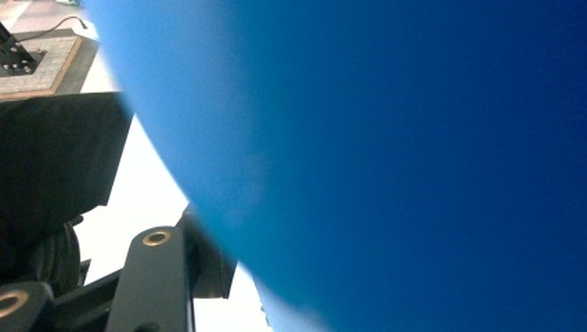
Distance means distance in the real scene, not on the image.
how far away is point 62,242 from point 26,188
Somewhere around 8.7 centimetres.
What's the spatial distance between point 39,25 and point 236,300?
Estimated: 221.5 centimetres.
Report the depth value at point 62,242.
Around 40.1 centimetres.
